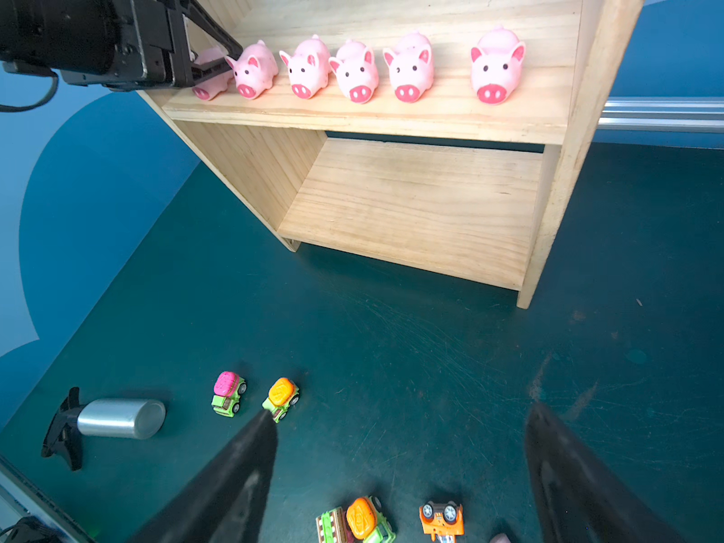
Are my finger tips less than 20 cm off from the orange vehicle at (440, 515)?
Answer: Nope
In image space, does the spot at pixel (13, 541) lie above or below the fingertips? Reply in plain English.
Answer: The spot at pixel (13, 541) appears below the fingertips in the image.
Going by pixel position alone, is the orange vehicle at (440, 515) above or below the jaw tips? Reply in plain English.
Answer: In the photo, the orange vehicle at (440, 515) is below the jaw tips.
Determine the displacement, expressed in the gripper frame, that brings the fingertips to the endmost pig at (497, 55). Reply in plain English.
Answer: Looks like 6.5 cm to the right, 10.3 cm up and 15.1 cm forward.
